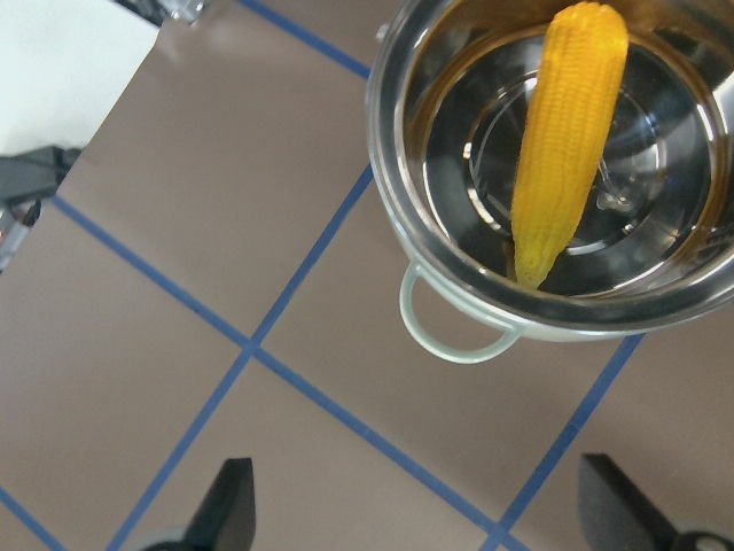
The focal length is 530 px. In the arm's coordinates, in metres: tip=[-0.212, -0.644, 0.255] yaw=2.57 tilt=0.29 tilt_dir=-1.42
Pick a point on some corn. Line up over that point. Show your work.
Corn: pixel (585, 48)
Going straight down, the gripper lands at: (450, 387)
Error right in the picture ≈ 0.091 m
Error up in the picture ≈ 0.208 m
Picture right, in the arm's axes = (cos(yaw), sin(yaw)) = (cos(2.57), sin(2.57)) = (-0.841, 0.541)
Picture up, in the arm's axes = (-sin(yaw), cos(yaw)) = (-0.541, -0.841)
Move = error right * picture right + error up * picture up = 0.091 * (-0.841, 0.541) + 0.208 * (-0.541, -0.841) = (-0.189, -0.126) m
New position = tip + move = (-0.212, -0.644) + (-0.189, -0.126) = (-0.401, -0.770) m
Length of the move = sqrt((-0.189)^2 + (-0.126)^2) = 0.227 m
Lined up before moving (within 0.02 m)? 0.227 >= 0.02, so no
